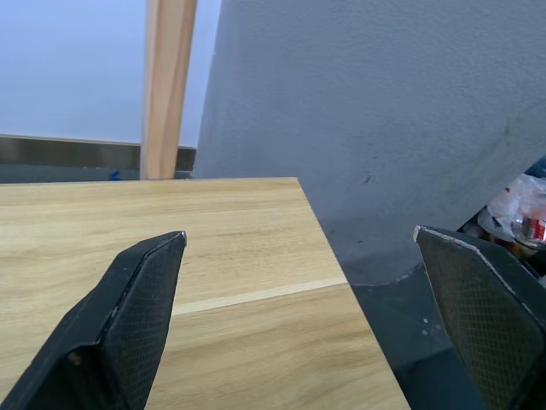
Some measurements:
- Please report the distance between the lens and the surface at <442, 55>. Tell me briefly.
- That's 18.6 in.
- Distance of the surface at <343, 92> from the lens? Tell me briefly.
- 19.6 in or so.
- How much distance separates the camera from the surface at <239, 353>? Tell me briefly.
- The depth is 6.8 in.
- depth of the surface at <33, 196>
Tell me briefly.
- Estimated at 8.5 in.
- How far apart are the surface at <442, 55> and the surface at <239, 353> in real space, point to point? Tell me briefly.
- That's roughly 19.3 in.
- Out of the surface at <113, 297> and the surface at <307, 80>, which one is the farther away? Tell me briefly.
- That would be the surface at <307, 80>.
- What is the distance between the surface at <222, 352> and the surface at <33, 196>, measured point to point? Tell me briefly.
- Just about 6.3 in.
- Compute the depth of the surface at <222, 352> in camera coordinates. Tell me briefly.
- Looks like 6.7 in.
